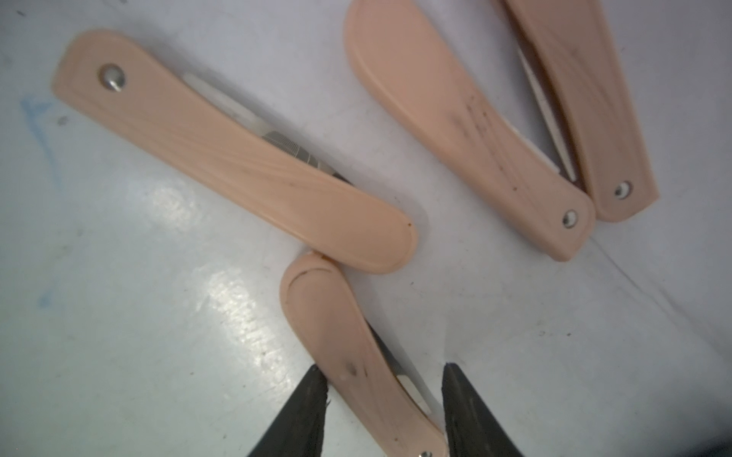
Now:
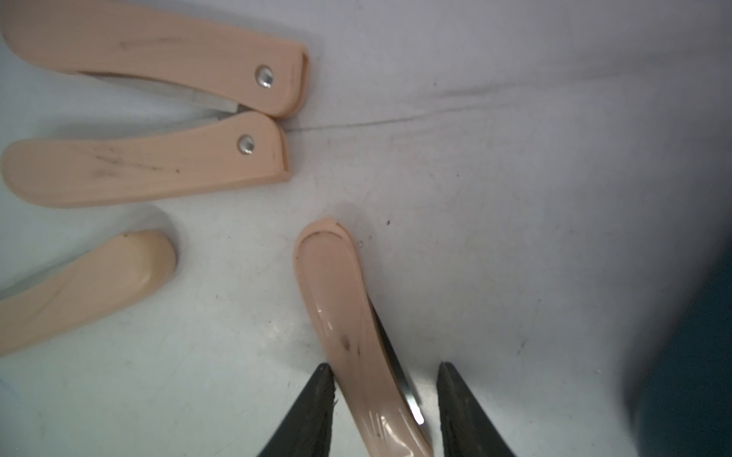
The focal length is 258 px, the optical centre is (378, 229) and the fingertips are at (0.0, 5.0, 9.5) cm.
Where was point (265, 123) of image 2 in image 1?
[593, 217]
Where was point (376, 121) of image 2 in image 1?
[622, 269]
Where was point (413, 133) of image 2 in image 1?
[629, 295]
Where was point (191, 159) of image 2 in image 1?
[531, 191]
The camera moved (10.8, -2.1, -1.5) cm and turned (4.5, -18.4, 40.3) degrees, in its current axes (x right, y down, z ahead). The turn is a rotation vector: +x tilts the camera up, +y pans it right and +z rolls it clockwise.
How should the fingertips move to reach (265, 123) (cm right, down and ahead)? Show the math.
Same point in image 1: (593, 217)
Lens distortion: small
With the camera's turn undone = (593, 217) rotated by (-4.5, 18.4, -40.3) degrees = (687, 15)
Shift in x = 687 - 265 = 422 px
Pixels from centre = 687 - 378 = 309 px
Depth = (focal length * move right - pixels from centre * move ahead) / shift = (258 * 10.8 - 309 * (-1.5)) / 422 = (2786.4 - (-463.5)) / 422 = 3249.9 / 422 = 7.7 cm
Right of the camera ~ -3.4 cm
Down from the camera ~ -3.0 cm
From the fingertips = (right, down, depth) - fingertips = (-3.4, -3.0, 7.7) - (0.0, 5.0, 9.5) = (-3.4, -8.0, -1.8) cm
Between the fingers? no
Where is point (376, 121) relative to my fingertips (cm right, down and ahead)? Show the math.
Same point in image 1: (622, 269)
Lens distortion: small
With the camera's turn undone = (622, 269) rotated by (-4.5, 18.4, -40.3) degrees = (797, 25)
Shift in x = 797 - 376 = 421 px
Pixels from centre = 797 - 378 = 419 px
Depth = (focal length * move right - pixels from centre * move ahead) / shift = (258 * 10.8 - 419 * (-1.5)) / 421 = (2786.4 - (-628.5)) / 421 = 3414.9 / 421 = 8.1 cm
Right of the camera ~ -0.1 cm
Down from the camera ~ -3.2 cm
From the fingertips = (right, down, depth) - fingertips = (-0.1, -3.2, 8.1) - (0.0, 5.0, 9.5) = (-0.1, -8.2, -1.4) cm
Between the fingers? no
